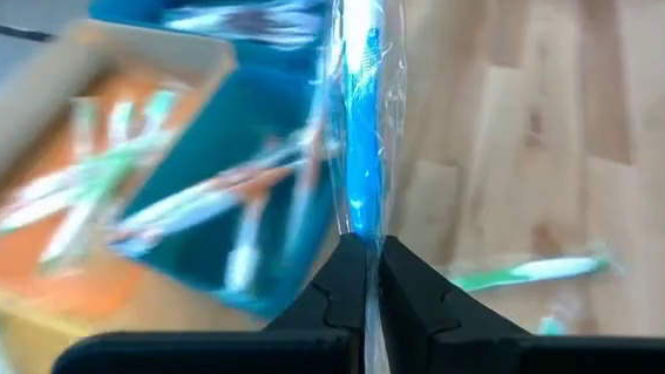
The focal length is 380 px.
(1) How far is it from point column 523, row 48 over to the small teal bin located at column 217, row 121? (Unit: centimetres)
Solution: 33.7 centimetres
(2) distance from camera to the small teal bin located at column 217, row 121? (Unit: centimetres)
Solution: 31.5 centimetres
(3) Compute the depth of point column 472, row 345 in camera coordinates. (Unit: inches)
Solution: 1.8 inches
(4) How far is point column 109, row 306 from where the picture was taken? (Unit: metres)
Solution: 0.283 metres
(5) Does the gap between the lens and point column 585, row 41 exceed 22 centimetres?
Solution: Yes
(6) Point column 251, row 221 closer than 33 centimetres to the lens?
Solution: Yes
